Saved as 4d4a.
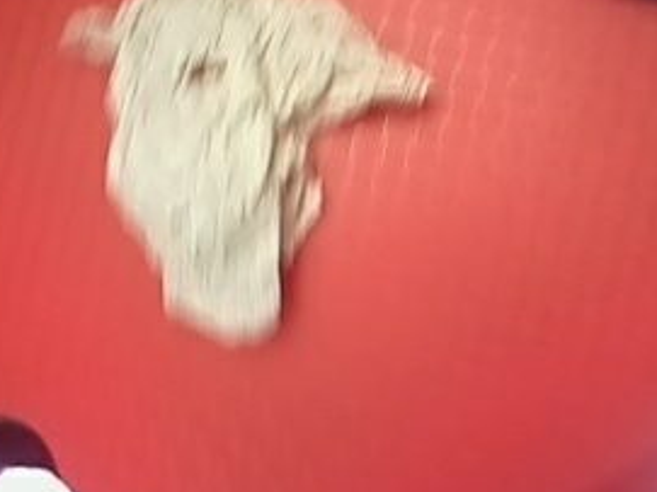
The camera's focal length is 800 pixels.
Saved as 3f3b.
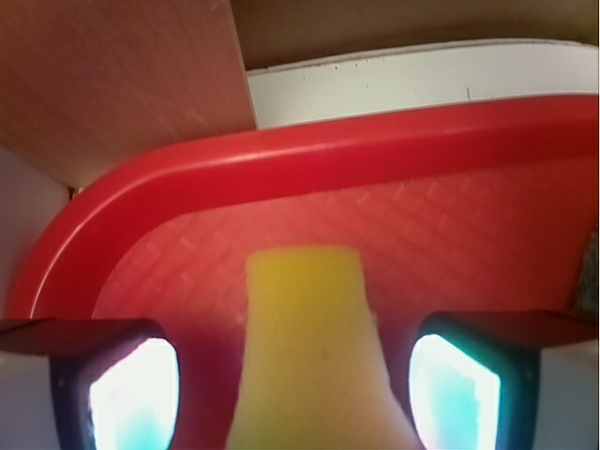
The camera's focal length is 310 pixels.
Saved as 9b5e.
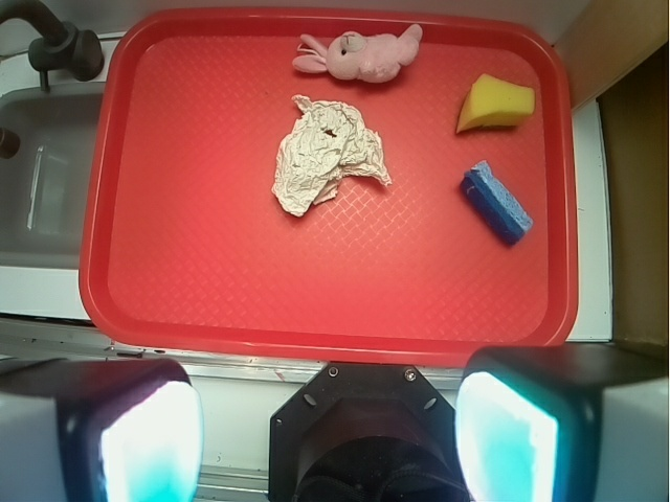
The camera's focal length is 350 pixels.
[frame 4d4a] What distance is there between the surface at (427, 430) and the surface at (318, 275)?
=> 55 mm.
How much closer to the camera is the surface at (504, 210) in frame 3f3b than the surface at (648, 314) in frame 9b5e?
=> 146 mm.
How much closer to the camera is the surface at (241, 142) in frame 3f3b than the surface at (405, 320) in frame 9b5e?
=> 184 mm.
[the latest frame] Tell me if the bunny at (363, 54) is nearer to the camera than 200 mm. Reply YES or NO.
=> NO.
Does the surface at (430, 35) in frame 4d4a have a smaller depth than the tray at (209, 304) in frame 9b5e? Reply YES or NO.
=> YES.
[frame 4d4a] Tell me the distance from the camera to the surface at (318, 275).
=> 237 mm.
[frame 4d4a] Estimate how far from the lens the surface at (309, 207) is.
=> 230 mm.
